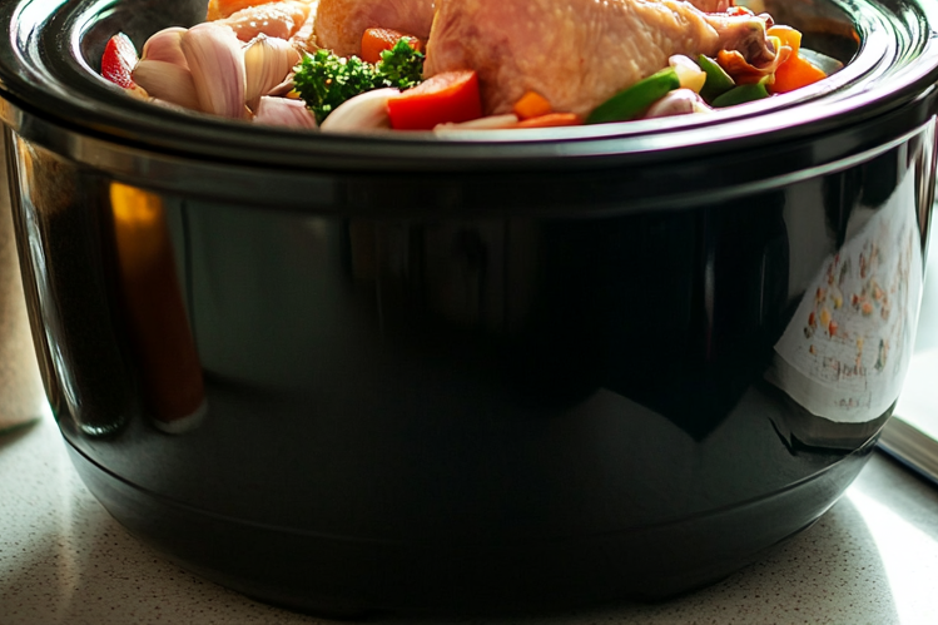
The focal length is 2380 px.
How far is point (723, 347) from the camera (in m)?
0.646
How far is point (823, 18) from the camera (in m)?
0.755
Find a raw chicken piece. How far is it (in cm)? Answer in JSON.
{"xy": [567, 33], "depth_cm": 67.2}
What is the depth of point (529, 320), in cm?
62.8
